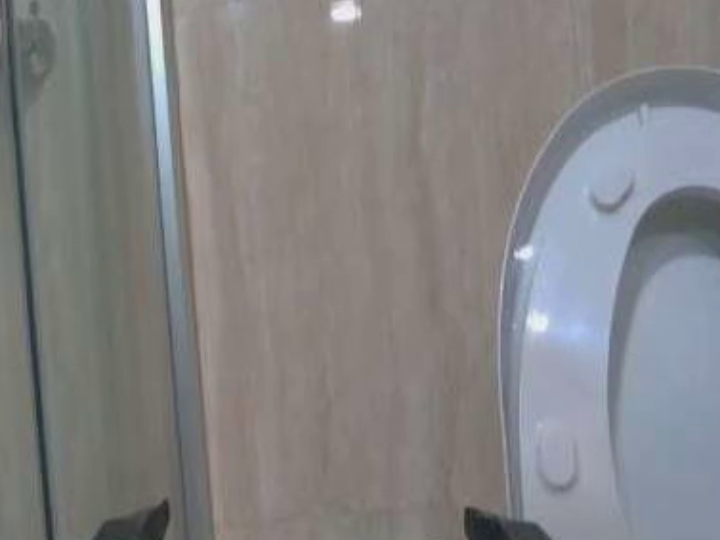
point (6, 495) observed depth	48.2 centimetres
point (77, 308) distance from lens	62.0 centimetres
depth at point (258, 18)	95.6 centimetres
farther from viewpoint point (424, 245) vs point (707, 258)	Point (424, 245)
front-most of point (598, 203), point (275, 472)	Point (598, 203)
dist point (707, 258) to point (598, 203)	11.6 centimetres
